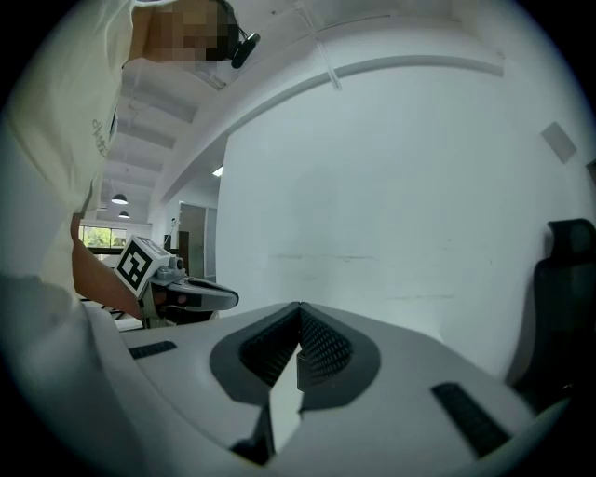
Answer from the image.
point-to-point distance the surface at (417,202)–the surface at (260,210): 74.2 cm
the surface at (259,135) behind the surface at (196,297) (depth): 67.2 cm
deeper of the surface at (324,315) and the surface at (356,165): the surface at (356,165)
